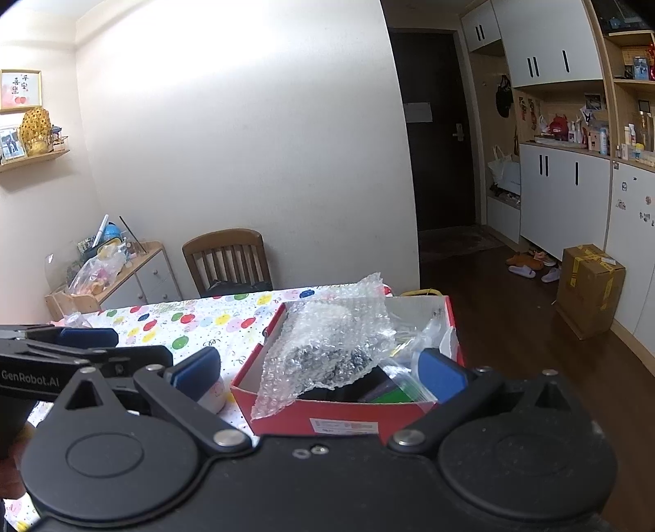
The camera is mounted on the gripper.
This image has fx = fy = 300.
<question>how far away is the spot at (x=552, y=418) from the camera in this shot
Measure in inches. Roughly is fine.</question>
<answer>I'd estimate 2 in.</answer>
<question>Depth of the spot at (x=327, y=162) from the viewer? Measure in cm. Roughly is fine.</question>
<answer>Somewhere near 127 cm.</answer>
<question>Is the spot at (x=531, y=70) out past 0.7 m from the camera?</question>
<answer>Yes</answer>
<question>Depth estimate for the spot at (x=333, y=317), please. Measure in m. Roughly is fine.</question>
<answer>It's roughly 0.42 m from the lens.</answer>
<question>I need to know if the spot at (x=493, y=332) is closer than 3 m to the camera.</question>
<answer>Yes</answer>
